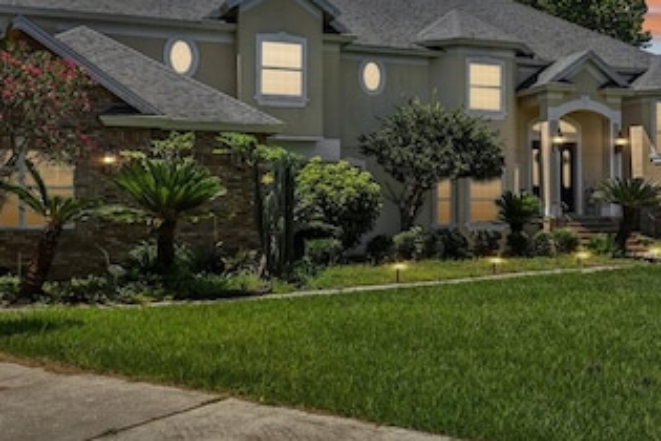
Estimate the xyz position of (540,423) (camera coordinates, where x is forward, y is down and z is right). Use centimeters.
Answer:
(588, 147, 152)

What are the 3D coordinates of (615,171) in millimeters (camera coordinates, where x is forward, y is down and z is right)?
(26700, -1643, 9522)

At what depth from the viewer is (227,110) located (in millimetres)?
18845

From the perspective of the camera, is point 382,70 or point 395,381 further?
point 382,70

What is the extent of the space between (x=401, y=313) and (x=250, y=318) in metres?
2.11

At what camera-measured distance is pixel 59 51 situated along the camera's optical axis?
16.9 meters

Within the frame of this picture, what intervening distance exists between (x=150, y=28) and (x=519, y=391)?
17186 mm

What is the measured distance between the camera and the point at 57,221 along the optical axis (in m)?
14.2

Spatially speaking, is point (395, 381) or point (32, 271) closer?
point (395, 381)

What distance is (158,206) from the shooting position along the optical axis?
48.9 ft

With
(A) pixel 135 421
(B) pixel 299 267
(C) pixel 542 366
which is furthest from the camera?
(B) pixel 299 267

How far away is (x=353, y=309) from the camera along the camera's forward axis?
1231 cm

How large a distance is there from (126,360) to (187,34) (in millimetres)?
14889

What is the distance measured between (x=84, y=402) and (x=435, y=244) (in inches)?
638

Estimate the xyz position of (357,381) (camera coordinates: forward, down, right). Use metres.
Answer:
(7.35, 1.42, 0.25)

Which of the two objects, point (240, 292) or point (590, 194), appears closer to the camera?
point (240, 292)

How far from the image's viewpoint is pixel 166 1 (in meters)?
22.6

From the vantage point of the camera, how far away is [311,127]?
2235 centimetres

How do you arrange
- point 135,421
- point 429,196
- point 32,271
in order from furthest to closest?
point 429,196 → point 32,271 → point 135,421

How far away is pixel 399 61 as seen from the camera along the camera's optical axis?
80.4ft

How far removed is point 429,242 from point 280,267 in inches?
251

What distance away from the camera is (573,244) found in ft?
77.2

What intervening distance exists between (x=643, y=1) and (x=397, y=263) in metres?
29.4
